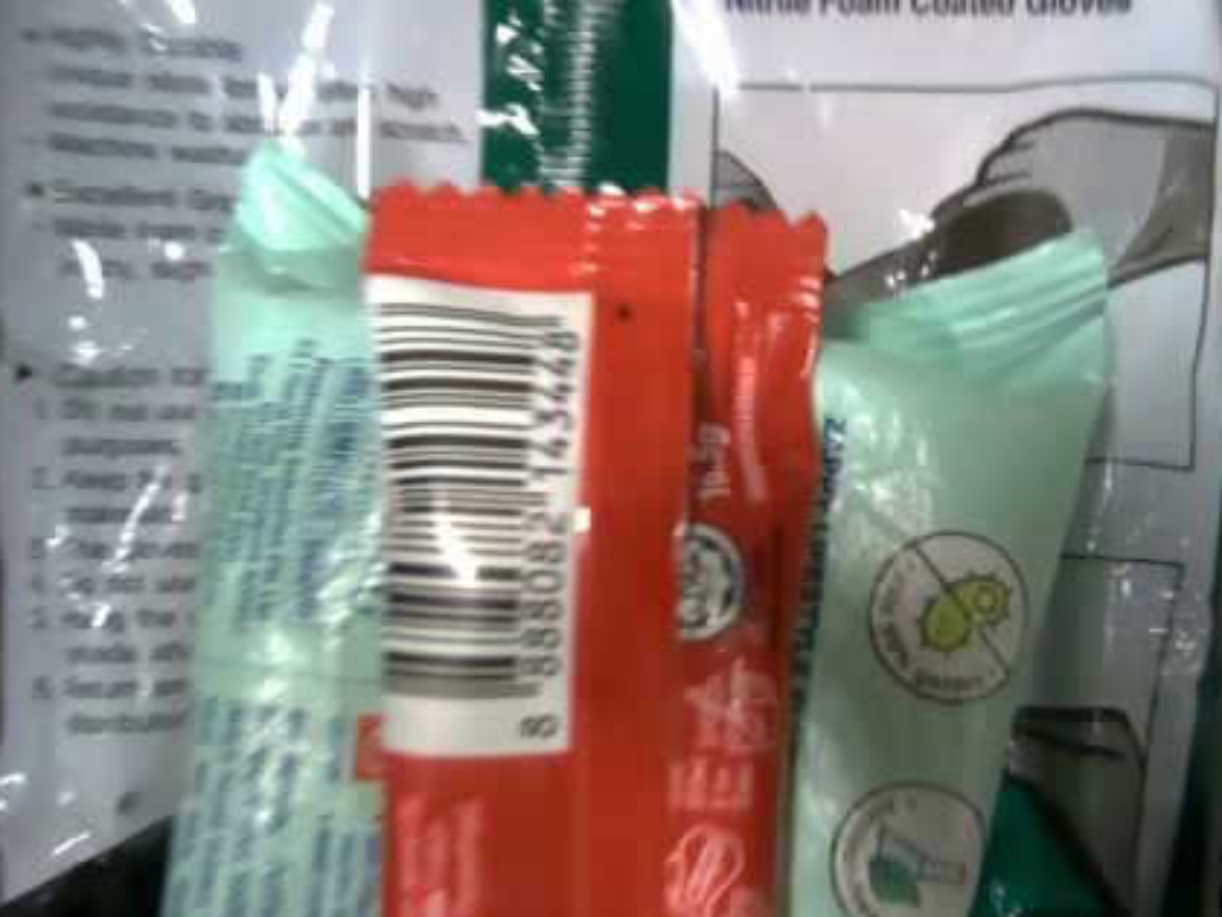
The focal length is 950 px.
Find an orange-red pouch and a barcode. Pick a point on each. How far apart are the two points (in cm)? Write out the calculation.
Orange-red pouch: at (533, 289), depth ≈ 6.5 cm
Barcode: at (481, 350), depth ≈ 6.5 cm
Difference in the image plane ≈ 0.6 cm
Depth difference = 6.5 - 6.5 = 0.0 cm
Distance = √(difference in the image plane² + depth difference²) = √(0.6² + 0.0²) = 0.6 cm
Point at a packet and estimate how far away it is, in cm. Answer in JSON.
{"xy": [958, 391], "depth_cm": 7.3}
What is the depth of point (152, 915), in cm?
7.7
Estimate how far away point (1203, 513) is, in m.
0.09
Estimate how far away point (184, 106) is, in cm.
9.7
